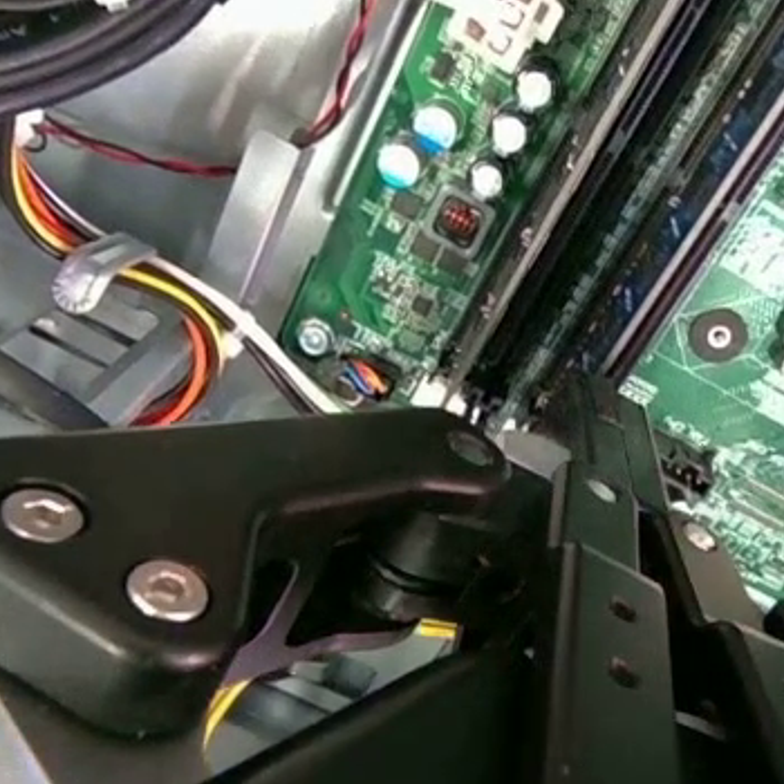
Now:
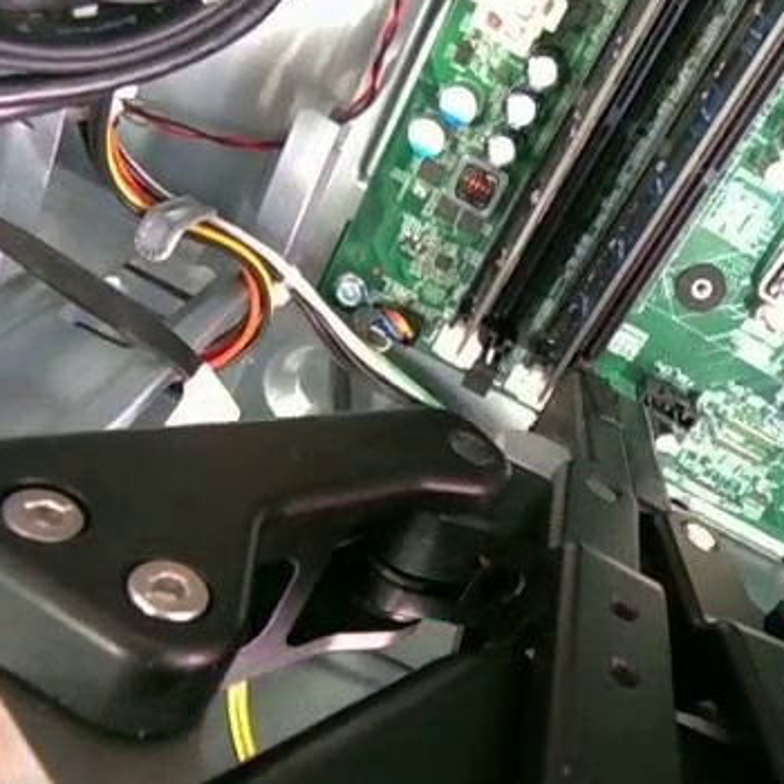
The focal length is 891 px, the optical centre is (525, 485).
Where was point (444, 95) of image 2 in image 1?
[420, 115]
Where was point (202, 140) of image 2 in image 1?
[143, 164]
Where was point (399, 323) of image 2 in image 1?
[370, 378]
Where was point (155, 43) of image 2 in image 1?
[52, 60]
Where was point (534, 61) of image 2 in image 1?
[524, 77]
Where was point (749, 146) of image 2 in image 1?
[776, 175]
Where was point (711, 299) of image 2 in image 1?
[730, 348]
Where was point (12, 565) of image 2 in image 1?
on the gripper
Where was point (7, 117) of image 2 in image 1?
out of view
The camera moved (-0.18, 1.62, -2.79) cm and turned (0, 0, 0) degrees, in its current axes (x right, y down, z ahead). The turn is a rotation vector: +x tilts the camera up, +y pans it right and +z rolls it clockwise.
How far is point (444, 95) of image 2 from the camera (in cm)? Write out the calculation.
Same point in image 1: (420, 115)
Lens distortion: small
Corrected for the turn = (420, 115) rotated by (0, 0, 0) degrees = (420, 115)
Shift in x = 420 - 444 = -24 px
Pixels from centre = 420 - 525 = -105 px
Depth = (focal length × move right - pixels from centre × move ahead) / shift = (891 × (-0.18) - (-105) × (-2.79)) / (-24) = (-160.38 - 292.95) / (-24) = -453.33 / (-24) = 18.9 cm
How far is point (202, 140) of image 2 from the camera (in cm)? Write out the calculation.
Same point in image 1: (143, 164)
Lens distortion: small
Corrected for the turn = (143, 164) rotated by (0, 0, 0) degrees = (143, 164)
Shift in x = 143 - 202 = -59 px
Pixels from centre = 143 - 525 = -382 px
Depth = (focal length × move right - pixels from centre × move ahead) / shift = (891 × (-0.18) - (-382) × (-2.79)) / (-59) = (-160.38 - 1065.78) / (-59) = -1226.16 / (-59) = 20.8 cm
